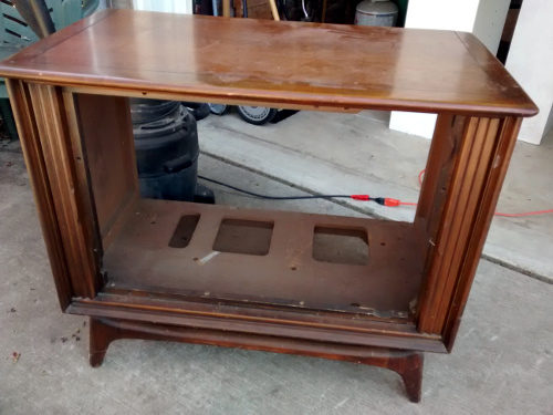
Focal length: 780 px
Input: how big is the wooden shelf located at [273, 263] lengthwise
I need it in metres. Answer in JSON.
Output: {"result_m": 0.72}
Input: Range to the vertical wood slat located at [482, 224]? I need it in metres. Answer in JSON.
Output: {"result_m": 1.46}
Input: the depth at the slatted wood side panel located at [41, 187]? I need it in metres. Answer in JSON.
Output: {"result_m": 1.53}
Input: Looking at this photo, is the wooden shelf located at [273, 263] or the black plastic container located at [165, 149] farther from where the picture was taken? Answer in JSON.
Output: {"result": "black plastic container"}
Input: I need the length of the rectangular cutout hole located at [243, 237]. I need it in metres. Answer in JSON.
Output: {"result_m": 0.15}
